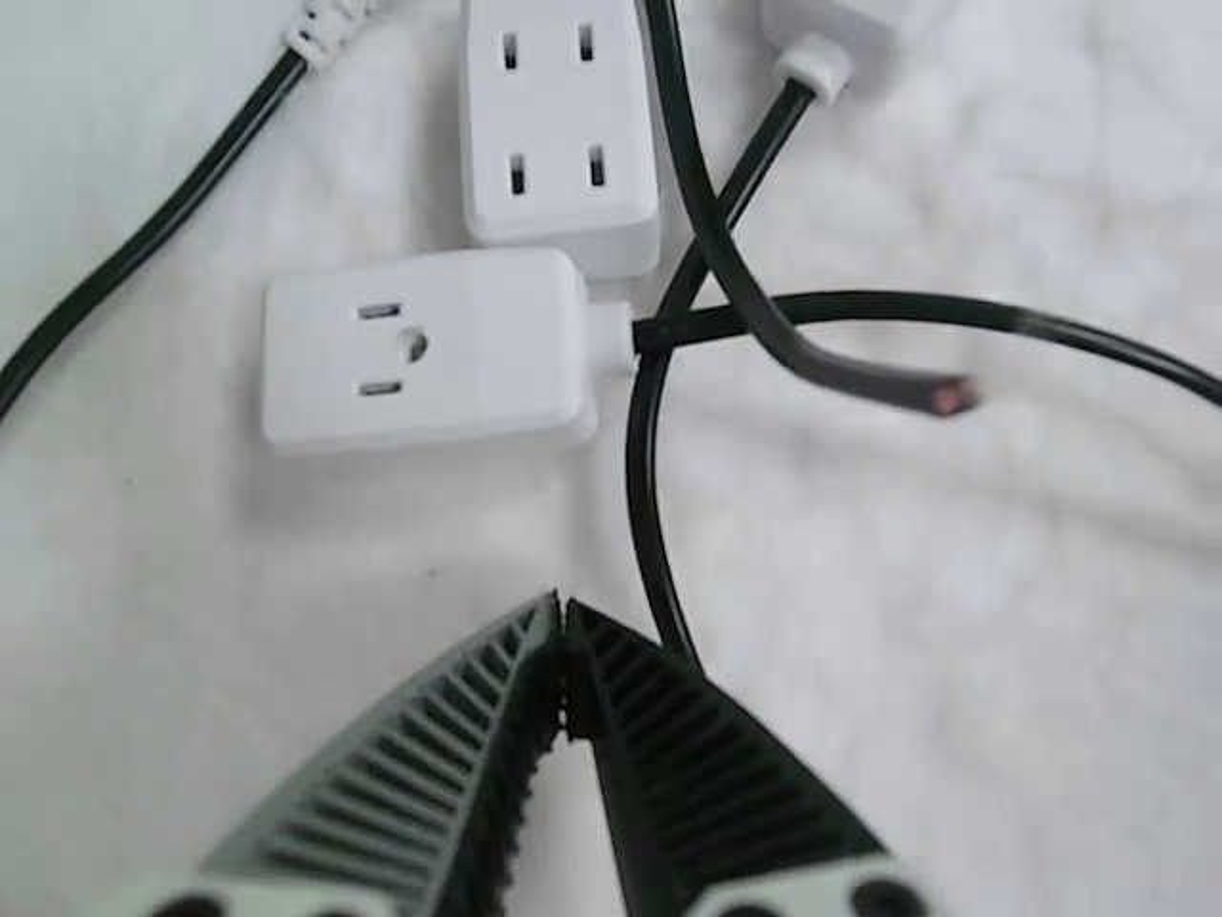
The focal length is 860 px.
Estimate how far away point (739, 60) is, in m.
0.172
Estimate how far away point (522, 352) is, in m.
0.144
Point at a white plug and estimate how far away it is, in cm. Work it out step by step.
Pixel: (558, 128)
Endpoints: (463, 139), (652, 139)
Size in pixels = 652 - 463 = 189 px
Physical size ≈ 3.4 cm
Distance from the camera = focal length × physical size / size in pixels = 860 × 3.4 / 189 = 15.5 cm
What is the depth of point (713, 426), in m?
0.161
